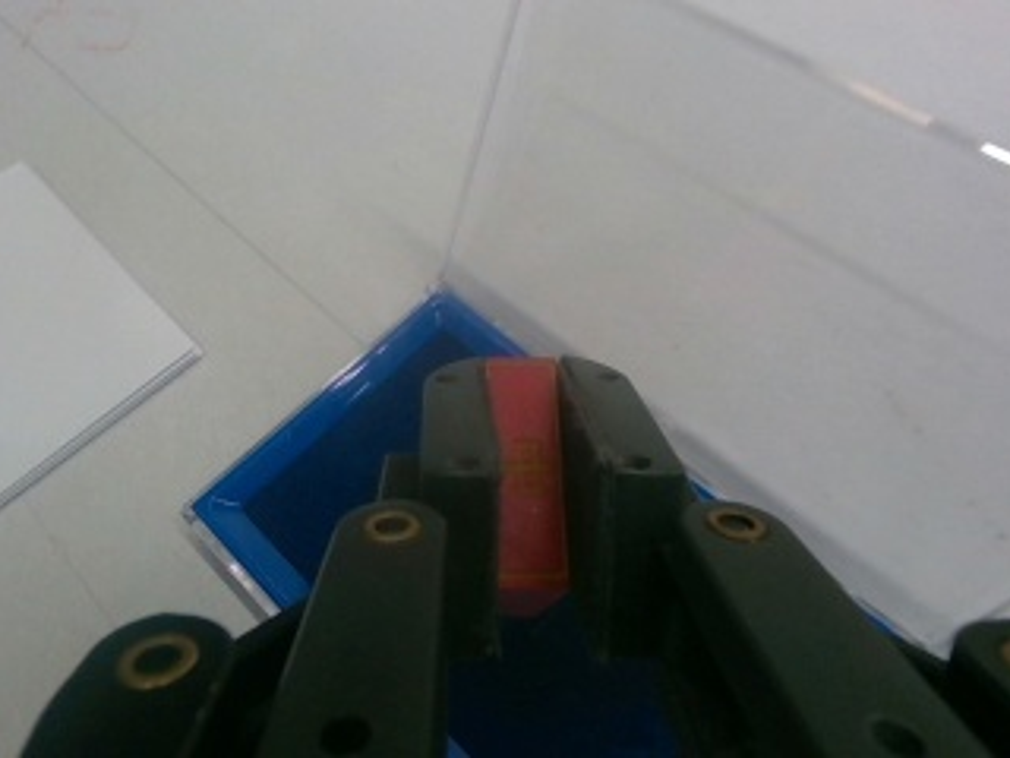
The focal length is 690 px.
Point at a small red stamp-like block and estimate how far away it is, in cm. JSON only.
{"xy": [522, 377], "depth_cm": 11.2}
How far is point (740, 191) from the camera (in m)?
0.213
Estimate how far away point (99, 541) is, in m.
0.167
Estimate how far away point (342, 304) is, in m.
0.199
